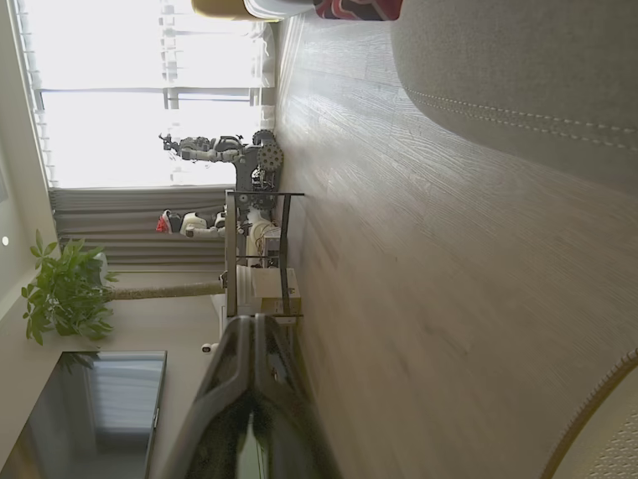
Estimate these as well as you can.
Camera distance of the surface at (94, 411)? -> 2.46 m
Where along the depth axis is the surface at (376, 95), counting from the camera? -> 1.40 m
So how far is the dark screen at (83, 439) from the plant at (67, 291)? -> 1.61 m
What distance is the dark screen at (83, 439) from the camera at? -> 2.27 m
